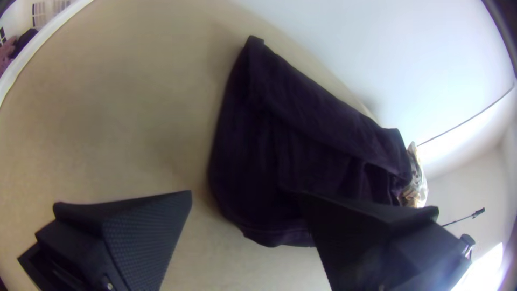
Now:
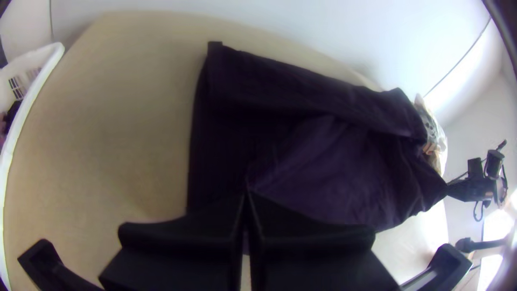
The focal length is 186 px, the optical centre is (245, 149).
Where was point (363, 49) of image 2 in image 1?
[375, 86]
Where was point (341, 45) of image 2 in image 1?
[356, 76]
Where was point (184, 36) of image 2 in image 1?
[225, 22]
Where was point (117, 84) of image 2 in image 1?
[153, 45]
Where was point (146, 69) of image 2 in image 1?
[185, 41]
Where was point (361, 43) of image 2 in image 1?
[375, 80]
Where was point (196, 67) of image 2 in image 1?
[232, 55]
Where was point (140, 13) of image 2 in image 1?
out of view
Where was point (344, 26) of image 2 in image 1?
[365, 59]
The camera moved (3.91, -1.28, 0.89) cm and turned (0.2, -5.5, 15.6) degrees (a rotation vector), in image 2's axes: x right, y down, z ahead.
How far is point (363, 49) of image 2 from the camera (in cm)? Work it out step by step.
Same point in image 1: (375, 86)
Lens distortion: too large to triangulate
Estimated depth ≈ 53.7 cm
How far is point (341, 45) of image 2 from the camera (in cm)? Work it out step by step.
Same point in image 1: (356, 76)
Lens distortion: too large to triangulate
Estimated depth ≈ 53.5 cm
